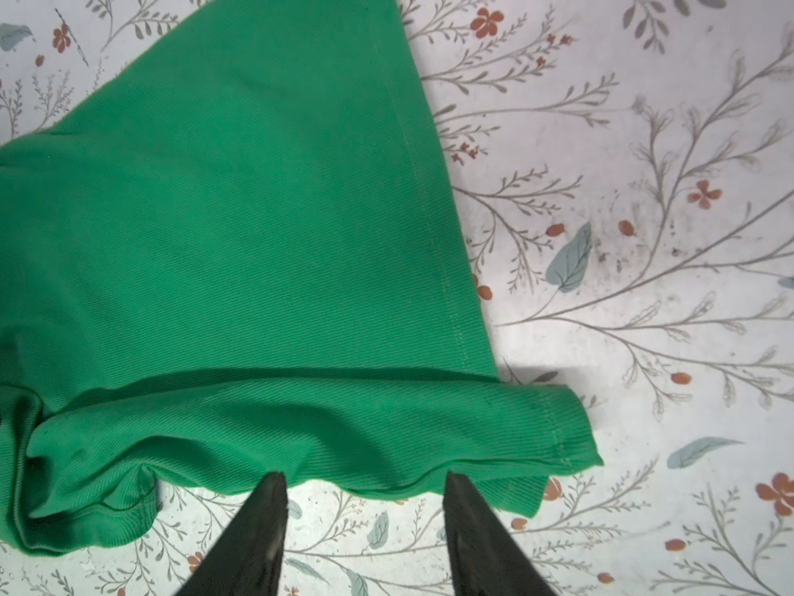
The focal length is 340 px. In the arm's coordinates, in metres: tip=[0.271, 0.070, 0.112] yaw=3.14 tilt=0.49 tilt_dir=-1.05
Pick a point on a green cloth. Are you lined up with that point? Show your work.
Green cloth: pixel (190, 277)
Spot straight below the gripper: (406, 394)
Error right in the picture ~ -0.130 m
Error up in the picture ~ 0.058 m
Picture right, in the arm's axes = (cos(yaw), sin(yaw)) = (cos(3.14), sin(3.14)) = (-1.000, 0.002)
Picture up, in the arm's axes = (-sin(yaw), cos(yaw)) = (-0.002, -1.000)
Move = error right * picture right + error up * picture up = -0.130 * (-1.000, 0.002) + 0.058 * (-0.002, -1.000) = (0.130, -0.058) m
Goal = tip + move = (0.271, 0.070) + (0.130, -0.058) = (0.401, 0.012) m
Length of the move = sqrt(0.130**2 + (-0.058)**2) = 0.142 m
Lined up (within 0.02 m)? 0.142 >= 0.02, so no
